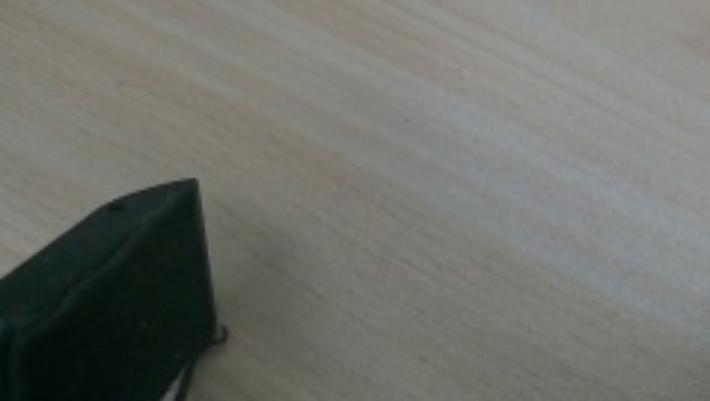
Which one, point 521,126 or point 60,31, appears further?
point 60,31

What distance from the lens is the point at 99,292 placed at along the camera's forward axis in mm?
66

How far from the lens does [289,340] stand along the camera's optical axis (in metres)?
0.100

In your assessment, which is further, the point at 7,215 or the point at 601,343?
the point at 7,215

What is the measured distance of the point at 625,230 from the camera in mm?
98

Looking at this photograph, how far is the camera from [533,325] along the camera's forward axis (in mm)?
95

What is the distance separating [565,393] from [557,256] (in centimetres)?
2.1

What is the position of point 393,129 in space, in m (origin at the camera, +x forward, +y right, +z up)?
(0.112, 0.007, 0.012)

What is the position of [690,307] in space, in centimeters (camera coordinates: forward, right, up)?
(9.2, 5.1, -1.6)

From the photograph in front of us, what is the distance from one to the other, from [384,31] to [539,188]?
0.043m

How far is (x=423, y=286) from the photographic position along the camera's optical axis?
0.100 metres

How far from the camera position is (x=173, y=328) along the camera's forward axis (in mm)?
78

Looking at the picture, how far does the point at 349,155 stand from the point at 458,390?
4.2 cm

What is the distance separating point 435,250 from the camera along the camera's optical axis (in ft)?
0.335

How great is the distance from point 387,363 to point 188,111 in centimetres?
5.7

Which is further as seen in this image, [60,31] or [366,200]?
[60,31]

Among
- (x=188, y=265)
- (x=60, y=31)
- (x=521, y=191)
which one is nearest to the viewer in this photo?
(x=188, y=265)

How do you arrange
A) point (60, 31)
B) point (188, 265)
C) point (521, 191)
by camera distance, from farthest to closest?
point (60, 31)
point (521, 191)
point (188, 265)

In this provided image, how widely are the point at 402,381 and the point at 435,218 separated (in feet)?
0.085

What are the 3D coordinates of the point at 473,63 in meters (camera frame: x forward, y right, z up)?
(0.115, 0.022, 0.025)

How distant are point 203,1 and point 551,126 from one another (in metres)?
0.072

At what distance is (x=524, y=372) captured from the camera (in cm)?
9.3

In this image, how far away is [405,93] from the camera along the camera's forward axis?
0.115m
